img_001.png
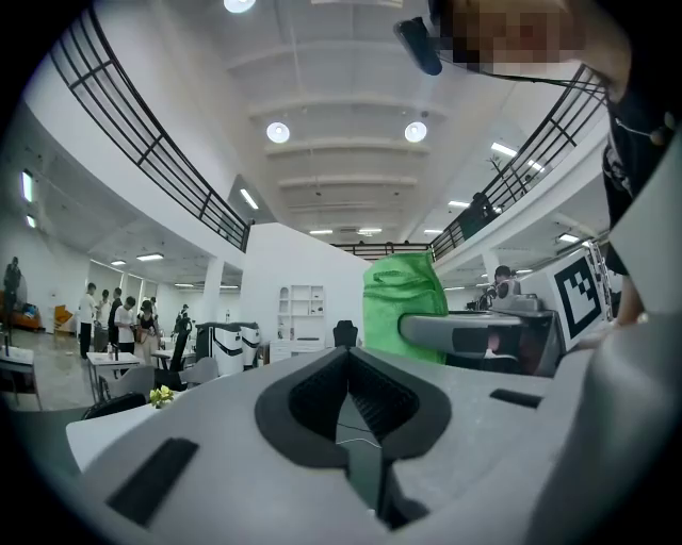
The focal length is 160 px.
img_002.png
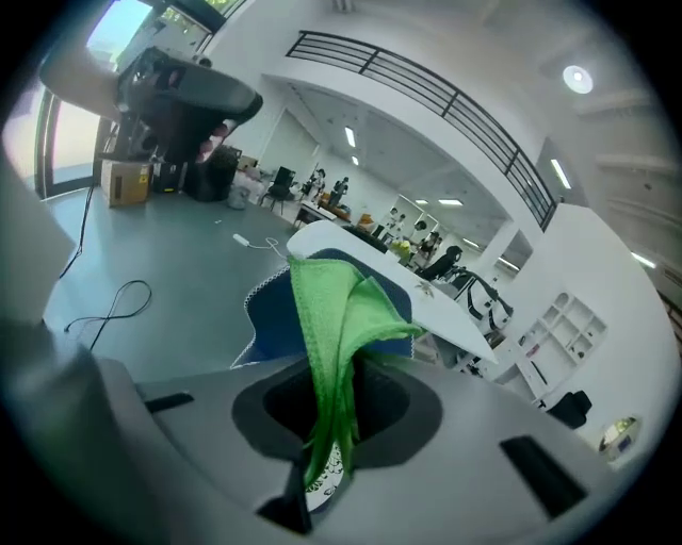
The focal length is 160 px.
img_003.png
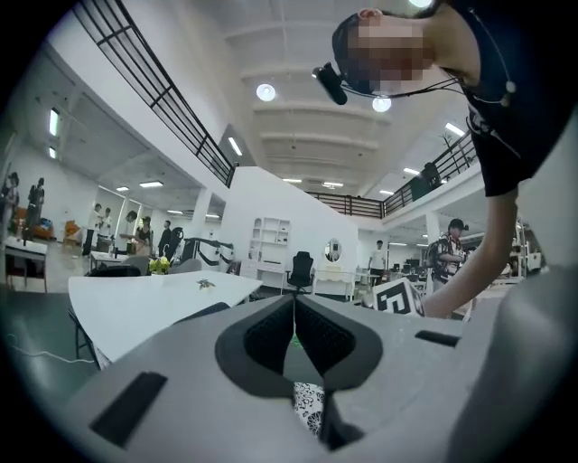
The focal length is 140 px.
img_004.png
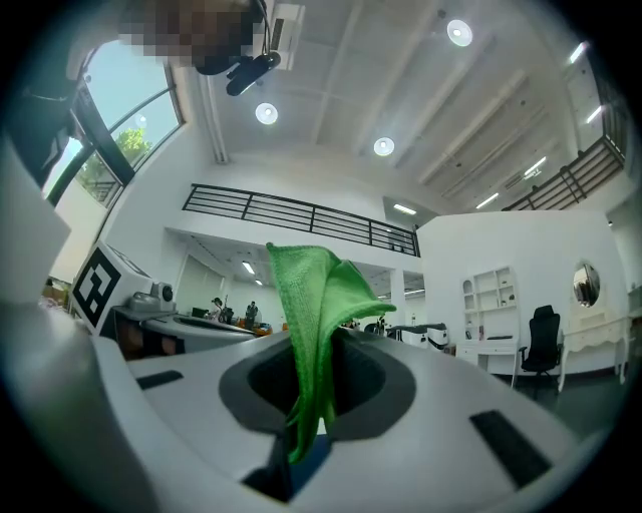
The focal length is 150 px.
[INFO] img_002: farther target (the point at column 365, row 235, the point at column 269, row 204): the point at column 269, row 204
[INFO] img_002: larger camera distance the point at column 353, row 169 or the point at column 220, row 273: the point at column 353, row 169
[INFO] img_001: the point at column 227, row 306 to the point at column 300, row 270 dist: 13.2 ft
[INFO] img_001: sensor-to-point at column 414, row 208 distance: 19.9 ft
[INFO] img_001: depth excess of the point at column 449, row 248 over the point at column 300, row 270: 3.0 ft
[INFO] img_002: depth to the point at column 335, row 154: 18.4 ft
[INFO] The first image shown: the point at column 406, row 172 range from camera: 16.7 ft
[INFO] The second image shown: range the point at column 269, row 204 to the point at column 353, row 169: 12.5 ft
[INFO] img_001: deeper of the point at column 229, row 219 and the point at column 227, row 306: the point at column 227, row 306
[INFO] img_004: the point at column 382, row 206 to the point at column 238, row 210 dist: 12.5 ft
